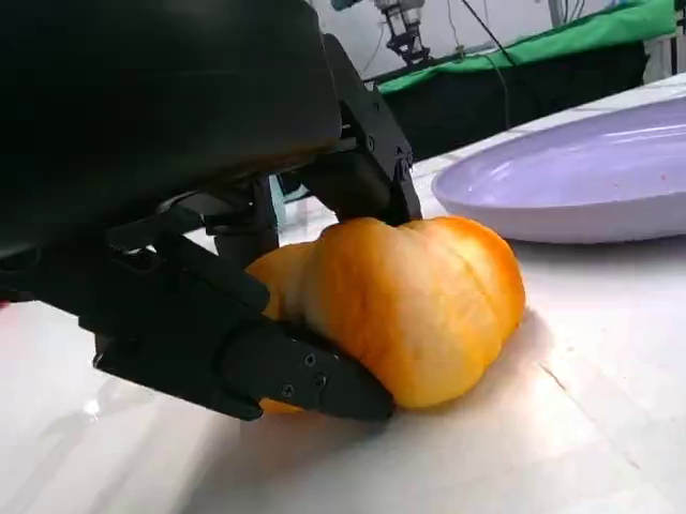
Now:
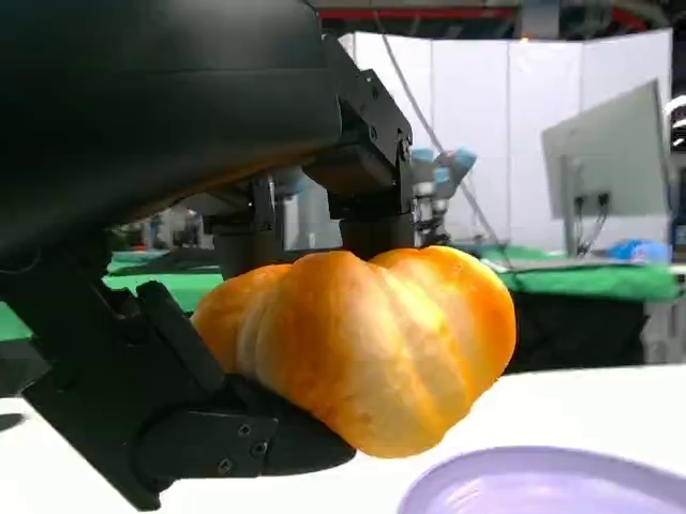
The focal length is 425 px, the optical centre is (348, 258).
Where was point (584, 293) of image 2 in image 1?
[579, 49]
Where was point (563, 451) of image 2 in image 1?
[580, 123]
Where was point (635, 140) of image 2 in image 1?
out of view
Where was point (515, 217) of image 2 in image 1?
[494, 19]
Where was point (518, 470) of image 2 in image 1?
[541, 151]
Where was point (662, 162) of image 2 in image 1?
out of view
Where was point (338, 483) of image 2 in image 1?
hidden
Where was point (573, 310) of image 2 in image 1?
[571, 70]
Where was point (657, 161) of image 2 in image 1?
out of view
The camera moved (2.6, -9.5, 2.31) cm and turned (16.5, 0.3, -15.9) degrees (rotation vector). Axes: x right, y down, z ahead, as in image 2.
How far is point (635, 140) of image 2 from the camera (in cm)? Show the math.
In image 1: out of view, so can't triangulate
Depth ≈ 118.6 cm
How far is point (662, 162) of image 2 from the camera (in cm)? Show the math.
In image 1: out of view, so can't triangulate
Depth ≈ 112.6 cm
